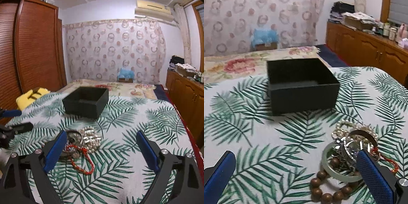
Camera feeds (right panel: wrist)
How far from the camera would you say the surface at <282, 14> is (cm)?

185.2

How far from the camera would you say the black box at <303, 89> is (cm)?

25.2

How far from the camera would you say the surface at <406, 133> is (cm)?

25.4

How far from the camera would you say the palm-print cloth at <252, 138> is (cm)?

22.4

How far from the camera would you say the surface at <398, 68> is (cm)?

120.3

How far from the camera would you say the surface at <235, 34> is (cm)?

174.9

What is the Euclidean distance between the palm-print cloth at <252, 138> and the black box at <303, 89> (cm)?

11.6

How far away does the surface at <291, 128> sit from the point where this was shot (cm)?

24.8

